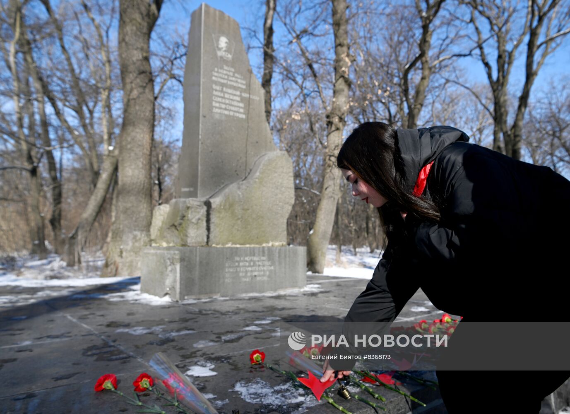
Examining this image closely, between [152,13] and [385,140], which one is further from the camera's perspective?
[152,13]

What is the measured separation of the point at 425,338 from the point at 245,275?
2.92 meters

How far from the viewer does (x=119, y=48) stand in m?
10.1

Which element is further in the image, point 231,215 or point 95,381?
point 231,215

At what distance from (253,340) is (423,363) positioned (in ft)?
3.99

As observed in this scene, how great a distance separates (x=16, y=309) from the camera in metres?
4.45

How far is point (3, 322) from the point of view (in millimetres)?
3781

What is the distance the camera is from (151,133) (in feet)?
33.0

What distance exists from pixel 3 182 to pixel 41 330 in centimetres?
2196

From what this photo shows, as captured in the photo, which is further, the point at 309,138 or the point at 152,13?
the point at 309,138

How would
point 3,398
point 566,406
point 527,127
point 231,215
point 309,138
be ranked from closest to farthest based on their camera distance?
point 3,398 → point 566,406 → point 231,215 → point 309,138 → point 527,127

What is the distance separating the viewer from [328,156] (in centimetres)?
1022

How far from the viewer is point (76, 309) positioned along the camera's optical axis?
444 cm

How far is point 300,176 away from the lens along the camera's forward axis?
17297 millimetres

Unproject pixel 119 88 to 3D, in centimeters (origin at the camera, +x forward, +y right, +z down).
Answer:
(1408, -562, -401)

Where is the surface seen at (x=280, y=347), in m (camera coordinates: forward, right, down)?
(2.86, -0.03, 0.97)

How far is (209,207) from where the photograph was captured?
5.29 metres

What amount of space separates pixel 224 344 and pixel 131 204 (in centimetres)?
741

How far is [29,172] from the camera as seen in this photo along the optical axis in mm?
16438

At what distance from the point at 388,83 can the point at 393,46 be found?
201 centimetres

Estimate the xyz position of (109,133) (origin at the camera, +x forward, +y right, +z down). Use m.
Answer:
(19.81, -8.37, -3.49)

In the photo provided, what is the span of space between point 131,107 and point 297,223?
1008cm

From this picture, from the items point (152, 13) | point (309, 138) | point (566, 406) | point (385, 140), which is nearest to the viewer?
point (385, 140)
